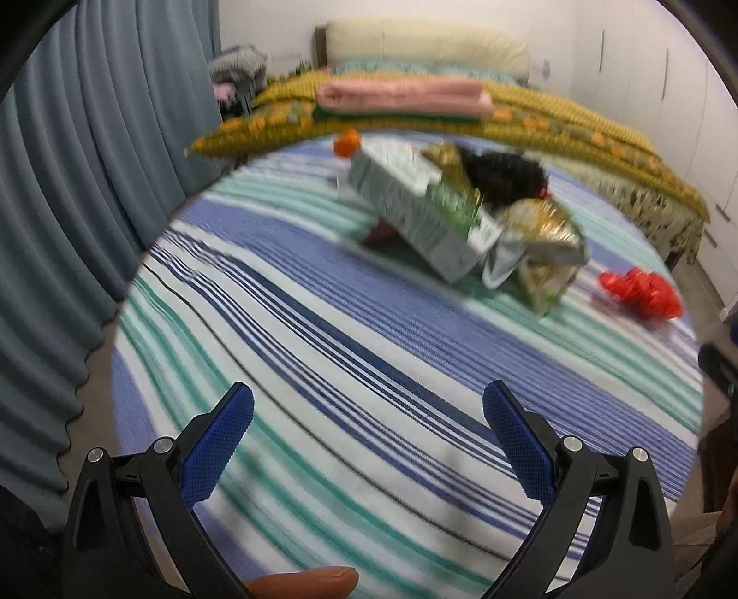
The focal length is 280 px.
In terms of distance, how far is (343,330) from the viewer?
18.6 centimetres

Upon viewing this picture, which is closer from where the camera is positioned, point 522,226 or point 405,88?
point 522,226

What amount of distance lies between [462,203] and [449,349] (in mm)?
105

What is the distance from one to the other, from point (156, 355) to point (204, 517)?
129mm

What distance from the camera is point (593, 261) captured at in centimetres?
22.7

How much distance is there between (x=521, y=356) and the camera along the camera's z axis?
0.167 m

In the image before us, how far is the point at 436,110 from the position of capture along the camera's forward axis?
0.427m

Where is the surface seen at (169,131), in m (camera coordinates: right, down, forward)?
(-1.118, -0.999, 1.058)

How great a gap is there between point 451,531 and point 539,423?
0.081 metres

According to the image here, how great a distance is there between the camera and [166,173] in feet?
3.734

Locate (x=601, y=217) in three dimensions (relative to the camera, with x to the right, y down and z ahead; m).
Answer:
(0.336, -0.132, 0.289)

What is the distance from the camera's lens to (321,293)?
0.207m

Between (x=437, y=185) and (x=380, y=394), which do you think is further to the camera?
(x=437, y=185)

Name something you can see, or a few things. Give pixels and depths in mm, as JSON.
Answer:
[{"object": "black crumpled bag", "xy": [503, 173], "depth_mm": 207}, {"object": "round striped table", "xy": [323, 360], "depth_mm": 172}]

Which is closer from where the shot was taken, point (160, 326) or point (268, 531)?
point (268, 531)

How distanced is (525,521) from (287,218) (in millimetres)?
320

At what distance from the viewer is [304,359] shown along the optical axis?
0.565ft

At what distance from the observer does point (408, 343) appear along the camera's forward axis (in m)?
0.178
